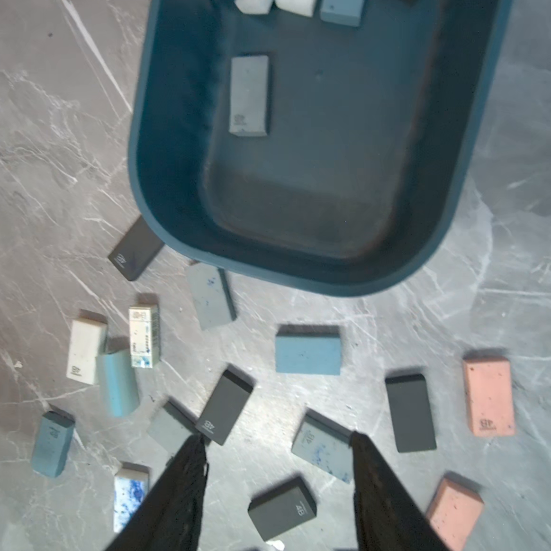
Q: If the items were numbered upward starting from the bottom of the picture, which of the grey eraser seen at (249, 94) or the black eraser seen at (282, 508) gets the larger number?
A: The grey eraser.
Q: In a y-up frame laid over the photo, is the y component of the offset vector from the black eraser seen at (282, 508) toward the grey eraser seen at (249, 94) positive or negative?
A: Positive.
